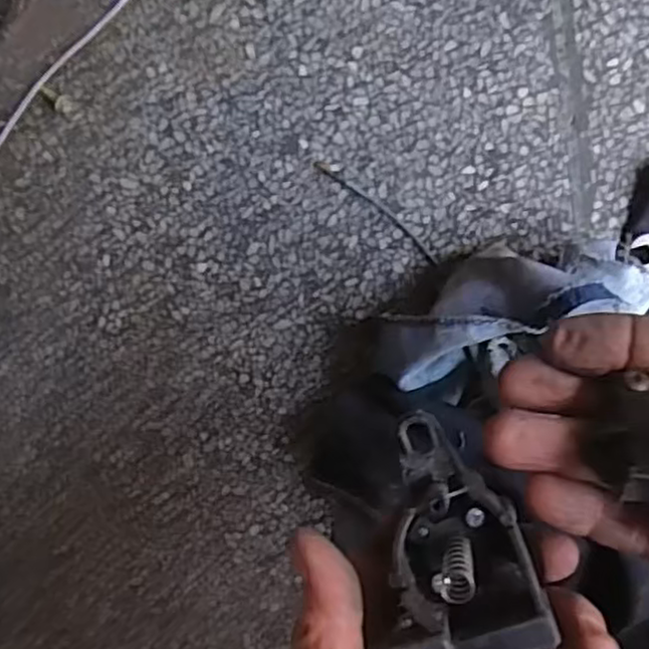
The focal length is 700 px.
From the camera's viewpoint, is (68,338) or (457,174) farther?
(68,338)

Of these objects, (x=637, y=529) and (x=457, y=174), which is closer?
(x=637, y=529)

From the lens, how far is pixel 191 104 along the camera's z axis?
0.395m

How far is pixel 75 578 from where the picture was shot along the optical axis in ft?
1.472

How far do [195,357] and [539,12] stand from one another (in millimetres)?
263

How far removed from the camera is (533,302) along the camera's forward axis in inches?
12.63

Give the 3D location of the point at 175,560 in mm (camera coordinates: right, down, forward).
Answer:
(-87, 140, 427)

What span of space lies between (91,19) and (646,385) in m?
0.353

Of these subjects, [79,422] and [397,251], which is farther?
[79,422]

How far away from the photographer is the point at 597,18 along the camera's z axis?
355 millimetres

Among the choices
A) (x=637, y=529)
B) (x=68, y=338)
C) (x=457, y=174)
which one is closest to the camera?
(x=637, y=529)

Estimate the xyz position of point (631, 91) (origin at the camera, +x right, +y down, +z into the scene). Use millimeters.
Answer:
(161, -121, 356)

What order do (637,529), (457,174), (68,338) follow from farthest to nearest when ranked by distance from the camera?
1. (68,338)
2. (457,174)
3. (637,529)

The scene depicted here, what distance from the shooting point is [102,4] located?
1.311 ft

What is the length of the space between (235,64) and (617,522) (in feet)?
1.010

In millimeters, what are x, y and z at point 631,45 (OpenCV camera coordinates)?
(160, -145, 353)

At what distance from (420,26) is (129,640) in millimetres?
396

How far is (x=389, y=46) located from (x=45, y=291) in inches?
9.28

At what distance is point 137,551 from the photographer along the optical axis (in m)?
0.433

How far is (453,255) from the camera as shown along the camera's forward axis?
1.246 feet

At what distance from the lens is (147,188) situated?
40.3 centimetres

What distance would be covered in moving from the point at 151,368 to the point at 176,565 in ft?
0.390

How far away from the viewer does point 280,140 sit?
0.389m
